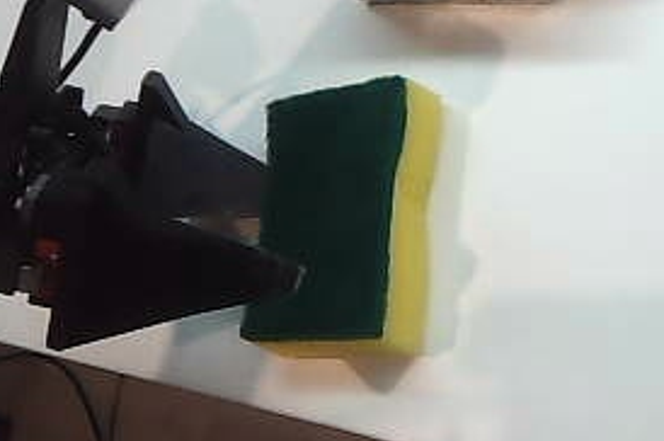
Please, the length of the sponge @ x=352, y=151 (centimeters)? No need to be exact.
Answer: Approx. 11 centimeters
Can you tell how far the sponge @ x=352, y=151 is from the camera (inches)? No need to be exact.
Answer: Approx. 17 inches
